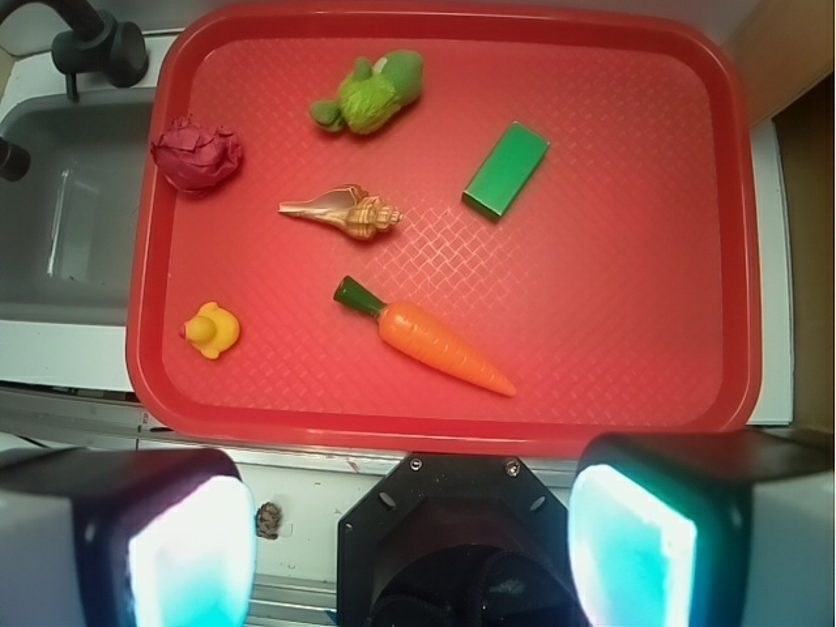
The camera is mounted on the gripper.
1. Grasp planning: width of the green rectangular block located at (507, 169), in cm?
3.1cm.
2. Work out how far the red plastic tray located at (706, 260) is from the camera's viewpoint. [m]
0.279m.
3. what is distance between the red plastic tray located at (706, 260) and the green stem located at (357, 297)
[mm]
235mm.
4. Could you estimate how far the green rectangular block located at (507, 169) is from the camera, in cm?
27.8cm.
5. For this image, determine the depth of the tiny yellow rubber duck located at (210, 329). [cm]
27.2cm.
